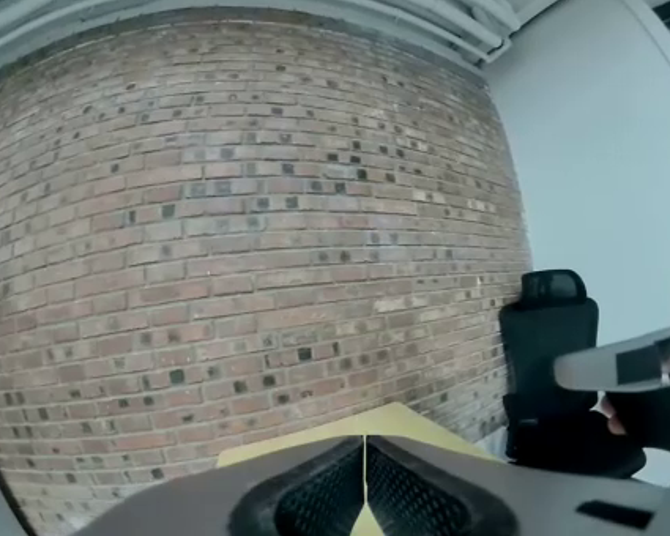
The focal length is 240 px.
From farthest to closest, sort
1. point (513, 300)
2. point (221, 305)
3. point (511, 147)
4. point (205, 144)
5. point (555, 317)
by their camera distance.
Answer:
1. point (511, 147)
2. point (513, 300)
3. point (555, 317)
4. point (205, 144)
5. point (221, 305)

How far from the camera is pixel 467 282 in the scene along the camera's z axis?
0.939 metres

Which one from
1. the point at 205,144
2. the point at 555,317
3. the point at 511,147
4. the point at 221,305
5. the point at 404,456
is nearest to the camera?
the point at 404,456

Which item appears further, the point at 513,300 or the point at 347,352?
the point at 513,300

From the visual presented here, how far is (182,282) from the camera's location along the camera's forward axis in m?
0.625

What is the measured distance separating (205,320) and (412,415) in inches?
26.76

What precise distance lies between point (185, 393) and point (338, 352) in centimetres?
47.9

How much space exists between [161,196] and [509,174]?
1.658 meters

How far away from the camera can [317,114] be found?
0.848 metres

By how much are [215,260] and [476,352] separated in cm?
108.0

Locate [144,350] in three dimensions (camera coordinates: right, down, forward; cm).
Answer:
(-54.5, 20.5, 55.6)

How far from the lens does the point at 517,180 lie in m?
1.214

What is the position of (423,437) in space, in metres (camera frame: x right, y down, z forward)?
(0.225, 0.433, 0.485)

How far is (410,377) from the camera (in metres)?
0.782

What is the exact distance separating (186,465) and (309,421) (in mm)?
421

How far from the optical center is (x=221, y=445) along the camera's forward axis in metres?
0.559

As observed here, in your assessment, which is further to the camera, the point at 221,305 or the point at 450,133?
the point at 450,133

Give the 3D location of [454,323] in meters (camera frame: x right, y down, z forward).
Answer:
(0.494, 0.219, 0.884)

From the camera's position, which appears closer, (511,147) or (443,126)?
(443,126)

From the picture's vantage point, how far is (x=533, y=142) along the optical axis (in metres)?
1.096

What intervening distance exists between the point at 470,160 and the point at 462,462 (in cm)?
135.7

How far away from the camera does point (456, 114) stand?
1114 millimetres

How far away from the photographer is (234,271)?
2.212 feet
